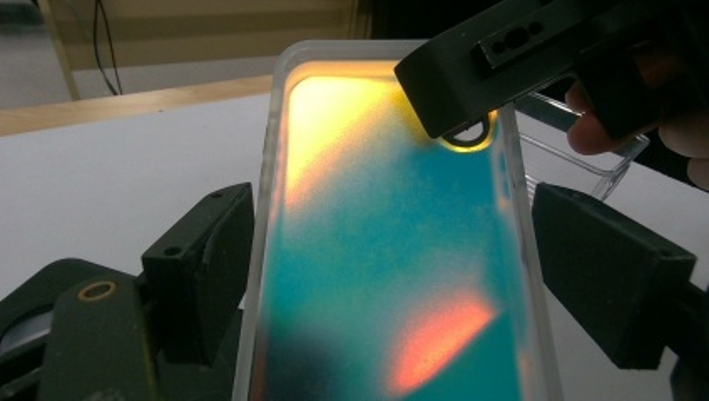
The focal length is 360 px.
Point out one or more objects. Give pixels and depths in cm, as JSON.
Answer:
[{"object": "case", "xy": [393, 251], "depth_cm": 8.5}]

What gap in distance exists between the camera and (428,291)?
0.269 ft

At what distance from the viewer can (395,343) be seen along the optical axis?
3.10 inches

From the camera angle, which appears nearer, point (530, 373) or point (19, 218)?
point (530, 373)

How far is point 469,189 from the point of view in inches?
3.51

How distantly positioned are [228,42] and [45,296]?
1365mm

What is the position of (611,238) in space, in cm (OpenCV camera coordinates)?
(5.2, 0.8, 7.3)

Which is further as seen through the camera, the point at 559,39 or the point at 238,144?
the point at 238,144

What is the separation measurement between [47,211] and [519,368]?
28.5 cm

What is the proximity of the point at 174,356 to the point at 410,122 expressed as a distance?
7.7 centimetres

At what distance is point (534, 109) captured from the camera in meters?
0.34

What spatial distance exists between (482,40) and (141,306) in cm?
9.2

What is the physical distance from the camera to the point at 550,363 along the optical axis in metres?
0.07

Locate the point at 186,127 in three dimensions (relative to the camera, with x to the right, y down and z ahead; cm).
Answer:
(-15.8, -6.9, 34.0)

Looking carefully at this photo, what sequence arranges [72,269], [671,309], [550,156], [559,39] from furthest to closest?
[550,156]
[72,269]
[559,39]
[671,309]

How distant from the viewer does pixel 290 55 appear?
10.1 cm

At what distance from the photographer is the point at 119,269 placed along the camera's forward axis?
20.7 cm

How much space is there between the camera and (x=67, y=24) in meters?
1.01
